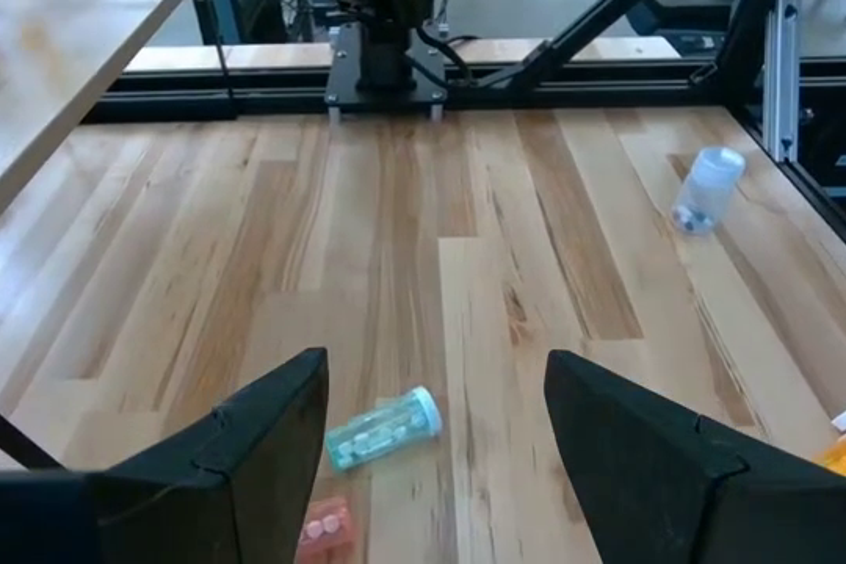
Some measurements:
### The pink bottle at pixel (323, 530) closer than 16 inches to the fingertips? Answer yes or no.
yes

